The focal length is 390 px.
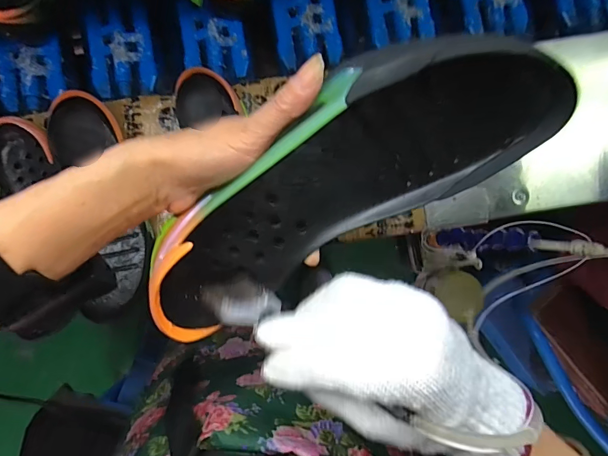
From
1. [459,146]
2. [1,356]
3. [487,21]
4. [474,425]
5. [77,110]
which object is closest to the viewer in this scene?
[474,425]

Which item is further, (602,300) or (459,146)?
(602,300)

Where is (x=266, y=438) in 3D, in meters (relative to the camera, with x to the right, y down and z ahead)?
(-0.028, 0.157, 0.296)

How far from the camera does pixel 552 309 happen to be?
83.4 centimetres

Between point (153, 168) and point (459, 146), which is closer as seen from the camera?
point (153, 168)

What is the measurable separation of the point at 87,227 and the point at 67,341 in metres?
1.28

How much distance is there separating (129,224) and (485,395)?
0.23 meters

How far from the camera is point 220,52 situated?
22.92 inches

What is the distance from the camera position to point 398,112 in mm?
241

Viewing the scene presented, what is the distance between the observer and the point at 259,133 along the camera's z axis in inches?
9.05

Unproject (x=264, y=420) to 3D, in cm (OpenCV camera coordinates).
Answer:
(-3.2, 15.6, 31.9)

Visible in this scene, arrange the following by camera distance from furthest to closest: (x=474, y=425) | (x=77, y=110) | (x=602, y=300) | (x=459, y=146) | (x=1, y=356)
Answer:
(x=1, y=356), (x=602, y=300), (x=77, y=110), (x=459, y=146), (x=474, y=425)

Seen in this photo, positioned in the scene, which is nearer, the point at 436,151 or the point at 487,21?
the point at 436,151

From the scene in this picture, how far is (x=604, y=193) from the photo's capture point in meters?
0.56

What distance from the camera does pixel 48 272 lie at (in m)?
0.23

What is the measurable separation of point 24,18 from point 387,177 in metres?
0.57

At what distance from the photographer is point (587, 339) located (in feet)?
2.59

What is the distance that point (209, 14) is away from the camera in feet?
1.92

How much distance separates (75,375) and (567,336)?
1414 millimetres

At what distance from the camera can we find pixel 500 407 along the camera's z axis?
0.742ft

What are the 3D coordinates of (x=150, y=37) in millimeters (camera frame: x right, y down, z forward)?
(-236, -294, 608)

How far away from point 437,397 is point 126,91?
595 millimetres

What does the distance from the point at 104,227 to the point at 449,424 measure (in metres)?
0.22
